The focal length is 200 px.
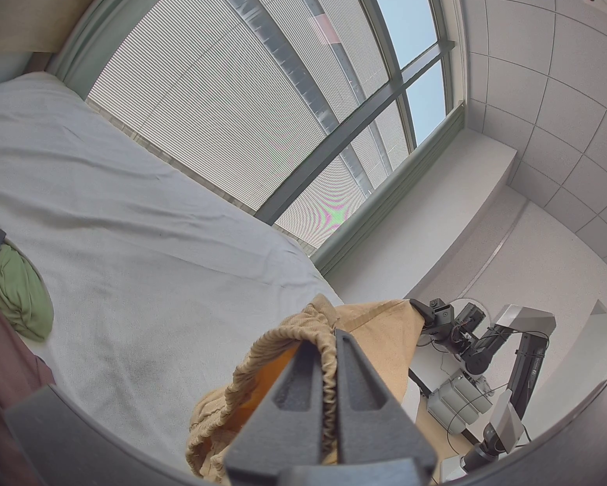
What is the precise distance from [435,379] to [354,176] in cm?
268.6

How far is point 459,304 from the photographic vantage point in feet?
6.75

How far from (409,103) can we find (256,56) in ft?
5.01

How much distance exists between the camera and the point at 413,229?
79.05 inches

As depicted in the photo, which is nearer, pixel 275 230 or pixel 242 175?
pixel 242 175

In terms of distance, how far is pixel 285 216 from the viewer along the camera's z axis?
5.362ft

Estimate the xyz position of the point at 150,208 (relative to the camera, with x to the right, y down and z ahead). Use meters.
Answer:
(-0.470, -0.095, 0.535)

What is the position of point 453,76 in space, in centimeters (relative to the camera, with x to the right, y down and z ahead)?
(170.4, -191.9, 149.2)

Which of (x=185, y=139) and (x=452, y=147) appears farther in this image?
(x=452, y=147)

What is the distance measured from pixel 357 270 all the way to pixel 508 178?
2.65 m

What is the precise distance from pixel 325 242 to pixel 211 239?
143.3cm

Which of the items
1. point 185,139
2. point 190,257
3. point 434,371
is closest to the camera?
point 190,257

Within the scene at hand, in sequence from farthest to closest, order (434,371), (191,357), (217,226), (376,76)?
(434,371) → (376,76) → (217,226) → (191,357)

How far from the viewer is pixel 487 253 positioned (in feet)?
6.74

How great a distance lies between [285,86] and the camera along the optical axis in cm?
104.9

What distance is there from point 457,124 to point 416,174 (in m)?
1.01

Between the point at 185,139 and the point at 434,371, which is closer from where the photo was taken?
the point at 185,139

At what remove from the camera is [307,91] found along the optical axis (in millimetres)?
1138

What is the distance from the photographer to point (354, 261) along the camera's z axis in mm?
2243

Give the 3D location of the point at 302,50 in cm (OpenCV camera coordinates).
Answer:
(-3.9, -117.0, 92.4)

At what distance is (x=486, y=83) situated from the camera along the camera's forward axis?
1216mm

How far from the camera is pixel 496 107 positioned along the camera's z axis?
53.16 inches

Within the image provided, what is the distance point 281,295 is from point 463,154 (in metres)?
2.68
